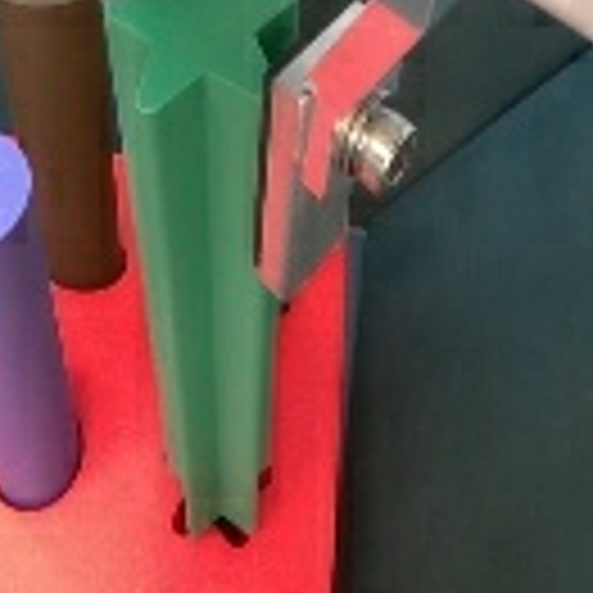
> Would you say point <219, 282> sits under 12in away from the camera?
yes
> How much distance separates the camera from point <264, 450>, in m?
approx. 0.205m
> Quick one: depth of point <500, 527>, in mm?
approx. 244mm
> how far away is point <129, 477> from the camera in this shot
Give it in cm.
approx. 24.3cm
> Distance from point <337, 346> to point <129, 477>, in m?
approx. 0.090m
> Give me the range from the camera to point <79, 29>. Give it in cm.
approx. 20.9cm
